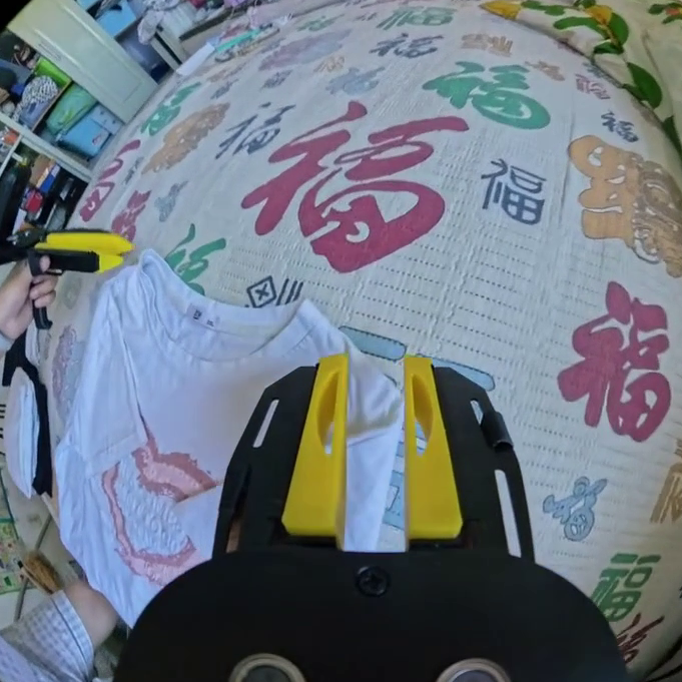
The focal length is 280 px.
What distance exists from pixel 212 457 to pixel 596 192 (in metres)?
0.475

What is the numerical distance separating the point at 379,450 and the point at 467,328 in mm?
115

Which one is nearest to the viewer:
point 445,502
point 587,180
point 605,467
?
point 445,502

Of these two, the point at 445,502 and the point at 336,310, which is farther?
the point at 336,310

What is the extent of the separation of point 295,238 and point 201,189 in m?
0.203

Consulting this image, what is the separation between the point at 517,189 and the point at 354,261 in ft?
0.568

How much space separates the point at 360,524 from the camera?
18.4 centimetres

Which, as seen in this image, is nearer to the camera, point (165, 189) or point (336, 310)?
point (336, 310)

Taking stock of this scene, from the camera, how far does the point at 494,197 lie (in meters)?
0.219

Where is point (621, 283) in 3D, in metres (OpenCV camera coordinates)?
(0.247, -0.059, 0.169)

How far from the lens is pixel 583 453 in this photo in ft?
0.514

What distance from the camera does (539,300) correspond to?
0.191 meters

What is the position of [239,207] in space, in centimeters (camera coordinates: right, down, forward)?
(-12.1, -15.6, 30.4)

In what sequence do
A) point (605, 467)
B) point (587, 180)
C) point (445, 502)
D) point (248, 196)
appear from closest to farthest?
point (445, 502) → point (605, 467) → point (587, 180) → point (248, 196)

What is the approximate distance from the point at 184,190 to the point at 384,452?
438mm

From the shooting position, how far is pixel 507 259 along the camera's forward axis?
0.673 ft

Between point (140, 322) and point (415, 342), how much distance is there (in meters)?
0.335

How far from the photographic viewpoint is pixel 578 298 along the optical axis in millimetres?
181

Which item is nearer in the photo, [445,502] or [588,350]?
[445,502]

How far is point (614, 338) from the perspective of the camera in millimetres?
165

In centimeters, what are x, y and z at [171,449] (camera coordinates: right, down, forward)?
(-19.2, 11.4, 27.1)

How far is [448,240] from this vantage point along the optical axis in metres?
0.223

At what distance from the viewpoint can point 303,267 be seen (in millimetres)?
258
